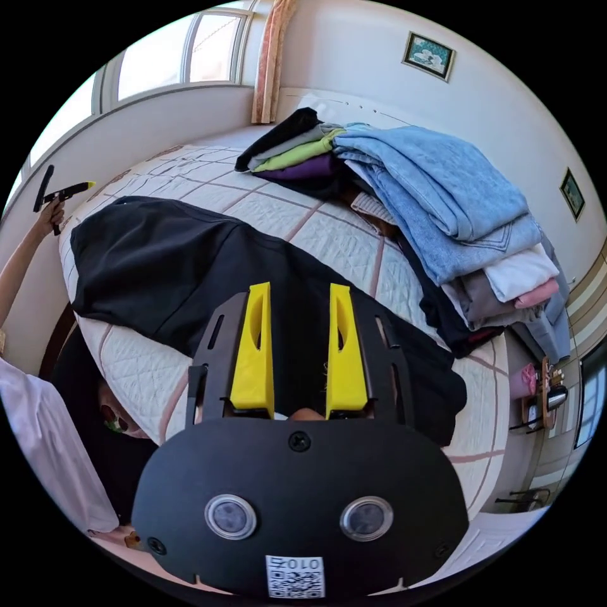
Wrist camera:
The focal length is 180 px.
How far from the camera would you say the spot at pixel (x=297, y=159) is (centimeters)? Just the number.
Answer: 36.7
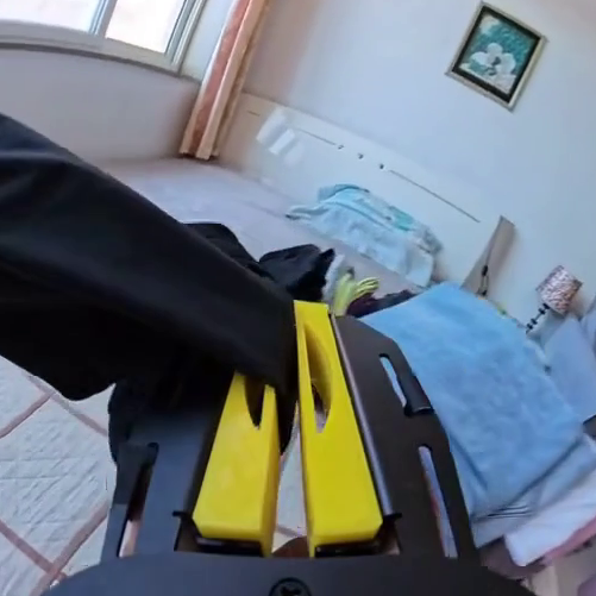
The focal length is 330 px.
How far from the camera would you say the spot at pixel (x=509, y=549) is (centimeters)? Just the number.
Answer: 31.1
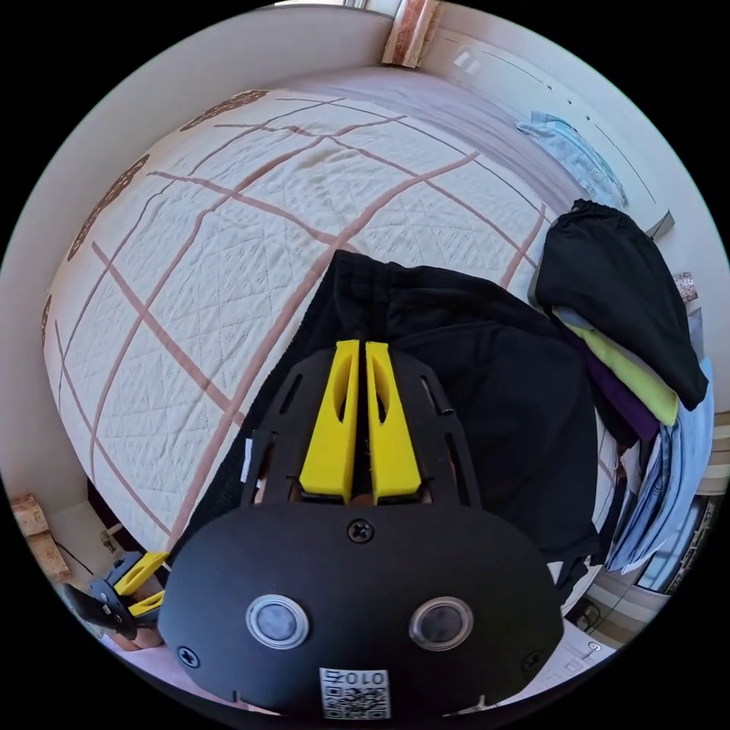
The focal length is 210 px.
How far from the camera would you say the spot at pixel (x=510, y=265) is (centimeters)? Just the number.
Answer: 21.5
